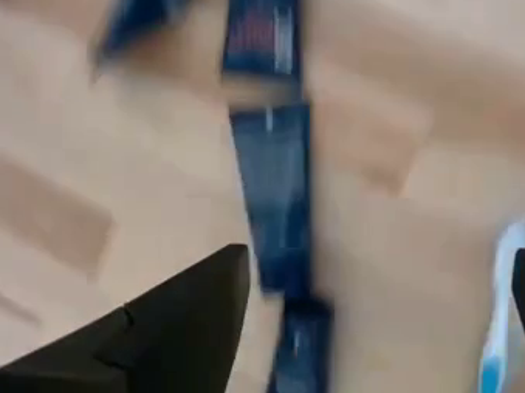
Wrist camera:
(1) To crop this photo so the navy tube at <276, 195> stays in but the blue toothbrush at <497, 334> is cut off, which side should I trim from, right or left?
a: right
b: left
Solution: a
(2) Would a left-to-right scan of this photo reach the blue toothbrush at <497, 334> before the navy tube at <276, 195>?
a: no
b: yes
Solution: a
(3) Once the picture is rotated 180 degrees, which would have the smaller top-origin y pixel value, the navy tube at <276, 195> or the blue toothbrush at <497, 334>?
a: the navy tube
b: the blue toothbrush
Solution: b
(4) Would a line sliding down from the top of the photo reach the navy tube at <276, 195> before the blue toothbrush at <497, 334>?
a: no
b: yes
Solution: b
